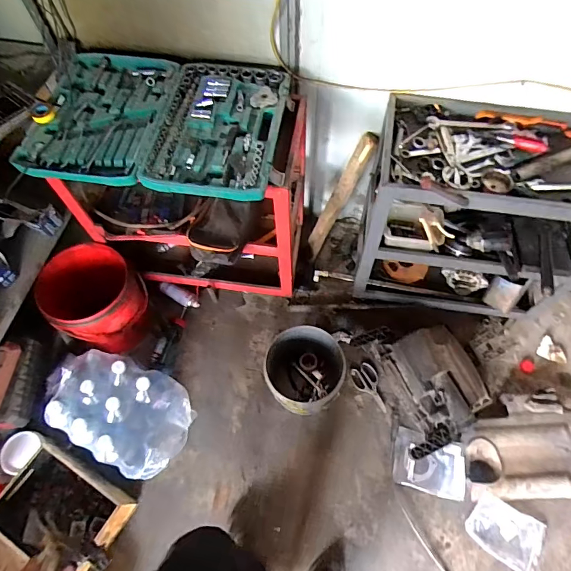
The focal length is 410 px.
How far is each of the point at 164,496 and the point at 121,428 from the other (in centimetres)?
27.2

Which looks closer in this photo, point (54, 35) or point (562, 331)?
point (54, 35)

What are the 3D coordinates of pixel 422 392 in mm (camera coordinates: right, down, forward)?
(424, 330, 1267)

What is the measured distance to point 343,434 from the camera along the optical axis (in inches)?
53.09

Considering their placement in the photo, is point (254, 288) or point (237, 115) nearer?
point (237, 115)

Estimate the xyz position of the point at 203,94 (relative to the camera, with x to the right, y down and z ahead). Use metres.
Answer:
(-0.220, -0.513, 1.097)

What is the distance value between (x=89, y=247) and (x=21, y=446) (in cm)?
61.4

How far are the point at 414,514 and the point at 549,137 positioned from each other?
3.826ft

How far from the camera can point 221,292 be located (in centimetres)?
155.8

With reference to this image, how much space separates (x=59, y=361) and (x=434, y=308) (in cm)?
129.5

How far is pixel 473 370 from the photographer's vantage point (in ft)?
4.315

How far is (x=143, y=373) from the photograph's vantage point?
124.6 cm

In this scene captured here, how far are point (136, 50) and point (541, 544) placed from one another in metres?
1.871

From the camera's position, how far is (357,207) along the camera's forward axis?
1.601 meters

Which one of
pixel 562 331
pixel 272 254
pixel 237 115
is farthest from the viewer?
pixel 562 331

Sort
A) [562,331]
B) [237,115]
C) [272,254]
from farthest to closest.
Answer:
[562,331], [272,254], [237,115]

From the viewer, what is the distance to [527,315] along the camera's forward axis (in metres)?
1.440

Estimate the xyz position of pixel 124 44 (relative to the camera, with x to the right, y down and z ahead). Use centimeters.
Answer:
(-47.4, -70.9, 120.7)

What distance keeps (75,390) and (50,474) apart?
257mm

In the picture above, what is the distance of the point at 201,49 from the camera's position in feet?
3.845

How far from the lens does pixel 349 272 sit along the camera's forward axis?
1.609 meters

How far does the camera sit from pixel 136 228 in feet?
3.965
